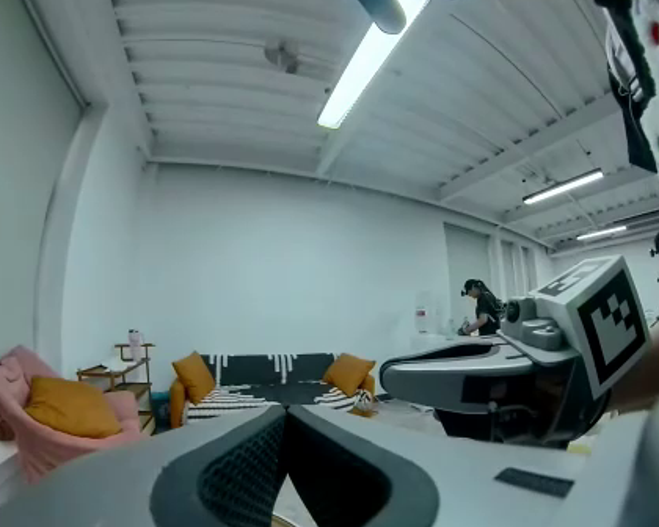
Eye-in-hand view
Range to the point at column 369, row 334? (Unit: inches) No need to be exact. Around 108 in.
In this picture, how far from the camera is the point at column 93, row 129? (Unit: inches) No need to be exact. Around 43 in.
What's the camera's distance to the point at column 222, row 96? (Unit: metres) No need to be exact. Around 1.75 m.
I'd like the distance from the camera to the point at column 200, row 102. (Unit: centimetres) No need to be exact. Around 176 cm.
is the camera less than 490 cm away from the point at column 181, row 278 Yes.
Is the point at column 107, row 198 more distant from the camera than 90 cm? Yes.
